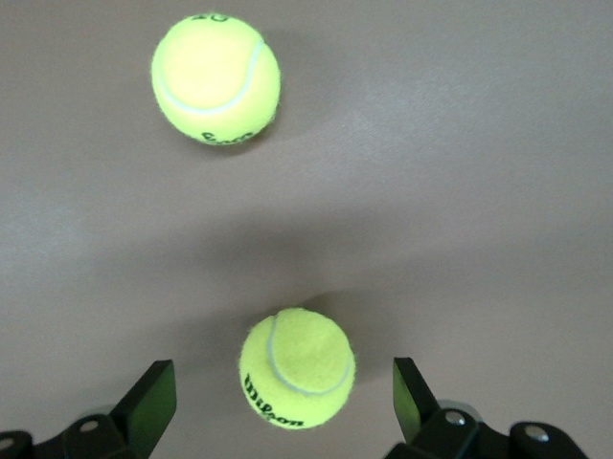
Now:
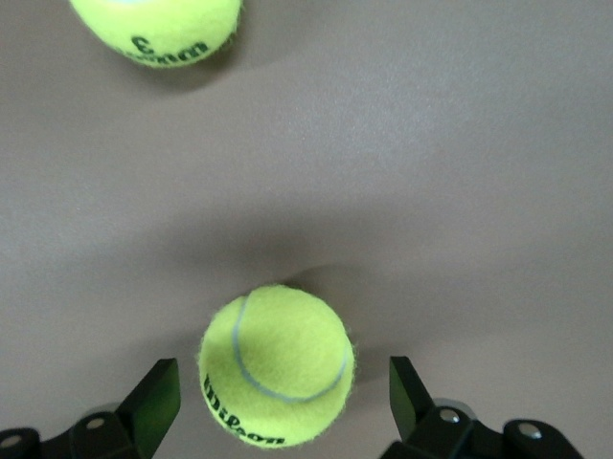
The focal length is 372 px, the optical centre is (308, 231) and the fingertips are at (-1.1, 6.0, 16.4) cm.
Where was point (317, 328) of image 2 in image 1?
[328, 342]
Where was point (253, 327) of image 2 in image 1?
[282, 341]
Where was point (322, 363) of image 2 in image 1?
[332, 368]
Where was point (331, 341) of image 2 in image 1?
[339, 352]
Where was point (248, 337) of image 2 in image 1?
[279, 348]
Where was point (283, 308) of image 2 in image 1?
[304, 327]
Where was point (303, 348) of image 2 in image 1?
[318, 357]
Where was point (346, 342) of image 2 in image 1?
[349, 353]
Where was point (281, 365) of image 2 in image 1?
[302, 369]
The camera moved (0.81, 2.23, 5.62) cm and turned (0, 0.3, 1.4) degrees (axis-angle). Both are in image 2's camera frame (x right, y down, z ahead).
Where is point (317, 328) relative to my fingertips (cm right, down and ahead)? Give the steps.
Same point in image 1: (328, 342)
Lens distortion: small, but the parallax is too slight for a reliable depth
Estimated depth ~ 15.1 cm
Right of the camera = (x - centre x) * depth / focal length = (317 - 308) * 15.1 / 372 = 0.4 cm
Down from the camera = (y - centre y) * depth / focal length = (328 - 231) * 15.1 / 372 = 3.9 cm
From the fingertips = (right, down, depth) - fingertips = (0.4, 3.9, 15.1) - (-1.1, 6.0, 16.4) = (1.5, -2.1, -1.3) cm
Is that point where the fingertips would close? no
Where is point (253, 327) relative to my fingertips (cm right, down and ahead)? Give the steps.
Same point in image 1: (282, 341)
Lens distortion: small
Without the rotation = (282, 341) rotated by (0, -0.3, -1.4) degrees = (283, 342)
Shift in x = 283 - 253 = 30 px
Pixels from centre = 283 - 308 = -25 px
Depth = (focal length * move right - pixels from centre * move ahead) / shift = (372 * 0.81 - (-25) * 5.62) / 30 = (301.32 - (-140.5)) / 30 = 441.82 / 30 = 14.7 cm
Right of the camera = (x - centre x) * depth / focal length = (253 - 308) * 14.7 / 372 = -2.2 cm
Down from the camera = (y - centre y) * depth / focal length = (327 - 231) * 14.7 / 372 = 3.8 cm
From the fingertips = (right, down, depth) - fingertips = (-2.2, 3.8, 14.7) - (-1.1, 6.0, 16.4) = (-1.1, -2.2, -1.7) cm
Is that point where the fingertips would close? no
